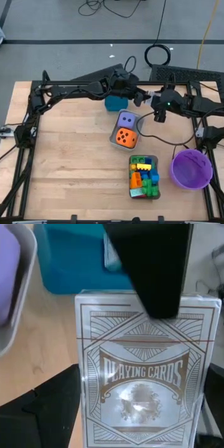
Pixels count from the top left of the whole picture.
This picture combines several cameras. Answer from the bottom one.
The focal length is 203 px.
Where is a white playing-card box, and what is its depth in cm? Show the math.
Location: (143, 373)
Edges: (81, 370), (206, 370)
Apparent size = 206 - 81 = 125 px
True size ≈ 6.1 cm
Distance = focal length · true size / apparent size = 203 · 6.1 / 125 = 9.9 cm
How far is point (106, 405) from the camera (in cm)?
10.4
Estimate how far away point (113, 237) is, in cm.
6.7
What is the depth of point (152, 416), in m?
0.106
